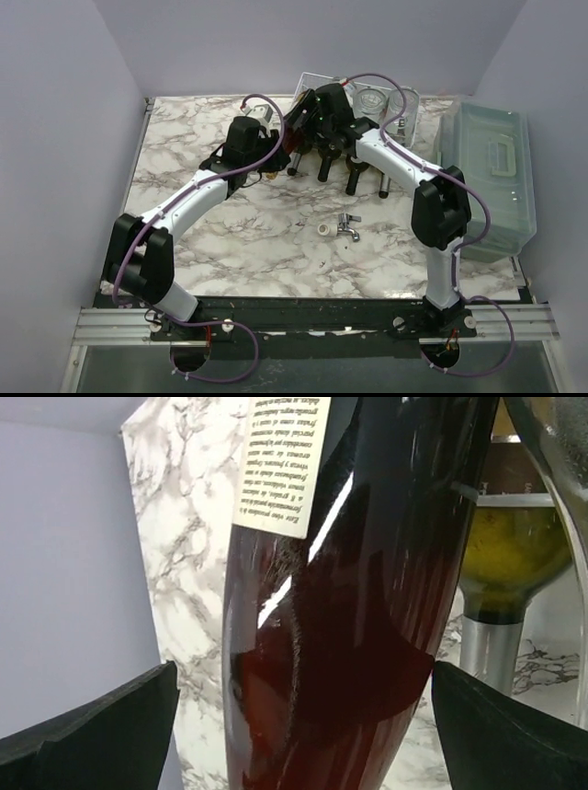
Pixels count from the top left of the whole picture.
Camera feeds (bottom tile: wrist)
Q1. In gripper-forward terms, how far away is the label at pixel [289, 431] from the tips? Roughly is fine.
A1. 1 inch or so.

